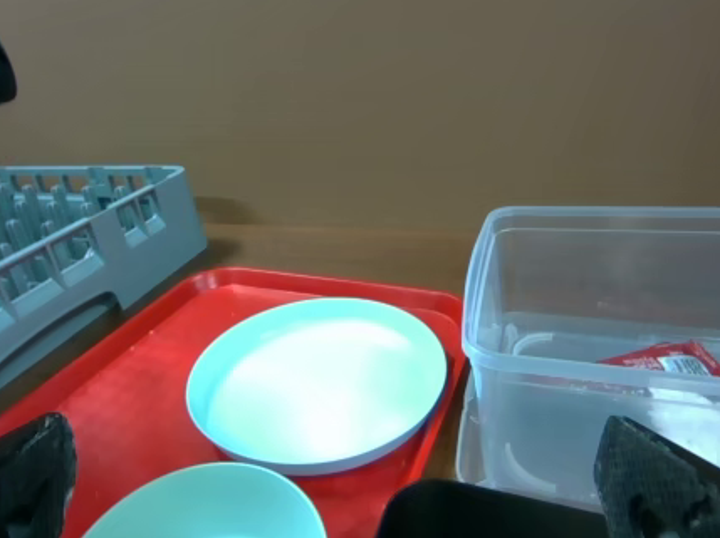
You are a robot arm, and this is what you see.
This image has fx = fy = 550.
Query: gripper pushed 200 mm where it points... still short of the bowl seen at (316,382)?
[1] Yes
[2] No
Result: [1]
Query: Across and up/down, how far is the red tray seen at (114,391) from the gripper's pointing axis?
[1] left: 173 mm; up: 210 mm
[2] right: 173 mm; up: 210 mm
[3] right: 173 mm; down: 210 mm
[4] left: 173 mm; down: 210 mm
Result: [4]
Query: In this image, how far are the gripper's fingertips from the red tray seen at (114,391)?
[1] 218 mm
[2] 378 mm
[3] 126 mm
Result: [2]
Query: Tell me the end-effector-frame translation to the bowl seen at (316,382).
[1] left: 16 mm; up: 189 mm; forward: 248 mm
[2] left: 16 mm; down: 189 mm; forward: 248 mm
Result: [2]
